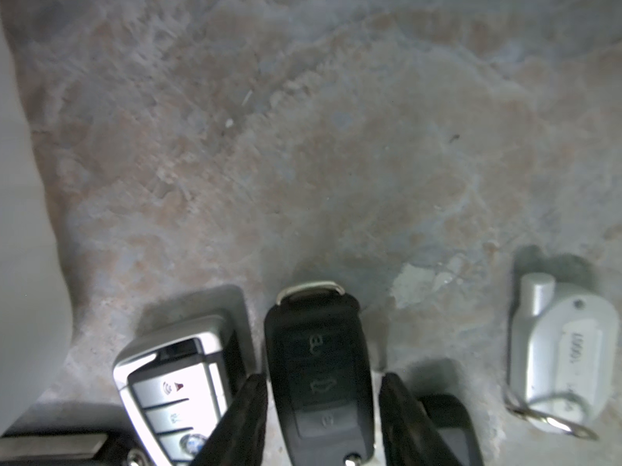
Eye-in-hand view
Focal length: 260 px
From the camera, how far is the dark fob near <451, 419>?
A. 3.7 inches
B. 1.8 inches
A
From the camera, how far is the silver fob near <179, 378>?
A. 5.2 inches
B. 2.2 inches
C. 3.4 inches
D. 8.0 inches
C
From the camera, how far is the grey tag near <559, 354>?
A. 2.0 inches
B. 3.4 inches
B
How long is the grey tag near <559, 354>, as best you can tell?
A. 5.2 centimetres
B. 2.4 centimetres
A
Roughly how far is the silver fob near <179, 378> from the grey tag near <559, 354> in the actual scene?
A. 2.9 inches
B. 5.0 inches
B
